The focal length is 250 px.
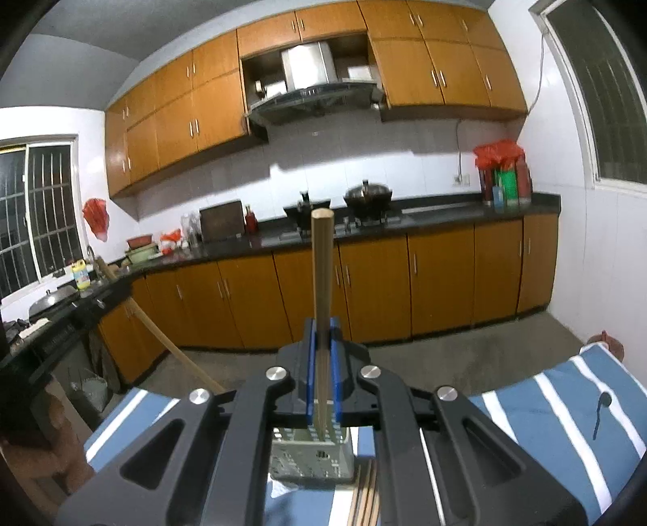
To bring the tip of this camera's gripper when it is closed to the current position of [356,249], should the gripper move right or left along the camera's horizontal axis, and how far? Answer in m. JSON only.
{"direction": "right", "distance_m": 0.187}

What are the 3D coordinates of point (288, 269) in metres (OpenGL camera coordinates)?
(-0.192, -0.034, -1.433)

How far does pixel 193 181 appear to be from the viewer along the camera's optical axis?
1.945 m

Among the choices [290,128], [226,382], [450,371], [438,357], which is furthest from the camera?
[290,128]

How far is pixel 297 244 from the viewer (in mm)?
1384

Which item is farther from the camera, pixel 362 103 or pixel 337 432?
pixel 362 103

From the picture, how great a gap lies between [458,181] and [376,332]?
51.61 inches

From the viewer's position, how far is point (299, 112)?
1516mm

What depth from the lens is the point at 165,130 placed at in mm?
1460

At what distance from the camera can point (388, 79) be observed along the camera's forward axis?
1205 millimetres

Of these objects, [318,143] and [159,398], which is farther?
[318,143]

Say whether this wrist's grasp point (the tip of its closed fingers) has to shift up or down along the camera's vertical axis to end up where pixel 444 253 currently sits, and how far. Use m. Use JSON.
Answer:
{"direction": "up", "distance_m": 0.097}

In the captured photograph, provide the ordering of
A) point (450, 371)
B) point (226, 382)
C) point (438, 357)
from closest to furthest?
point (450, 371)
point (438, 357)
point (226, 382)

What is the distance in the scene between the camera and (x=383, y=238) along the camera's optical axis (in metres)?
1.313

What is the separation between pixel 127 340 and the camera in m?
1.324

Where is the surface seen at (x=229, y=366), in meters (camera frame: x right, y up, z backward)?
(-0.651, -0.727, -1.573)

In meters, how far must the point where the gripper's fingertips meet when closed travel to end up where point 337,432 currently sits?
0.155

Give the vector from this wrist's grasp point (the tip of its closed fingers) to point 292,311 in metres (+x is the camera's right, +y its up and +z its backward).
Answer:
(-0.181, -0.258, -1.389)

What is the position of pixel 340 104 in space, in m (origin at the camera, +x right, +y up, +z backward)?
(0.130, 1.109, -1.476)

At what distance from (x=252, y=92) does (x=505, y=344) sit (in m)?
2.446

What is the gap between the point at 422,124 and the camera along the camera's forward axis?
5.189ft

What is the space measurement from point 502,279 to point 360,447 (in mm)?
1457

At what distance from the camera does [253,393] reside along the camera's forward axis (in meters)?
0.067

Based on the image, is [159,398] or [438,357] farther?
[438,357]

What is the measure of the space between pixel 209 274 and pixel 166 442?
1626 millimetres

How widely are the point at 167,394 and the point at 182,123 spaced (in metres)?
1.948

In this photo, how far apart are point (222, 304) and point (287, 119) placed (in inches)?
55.41
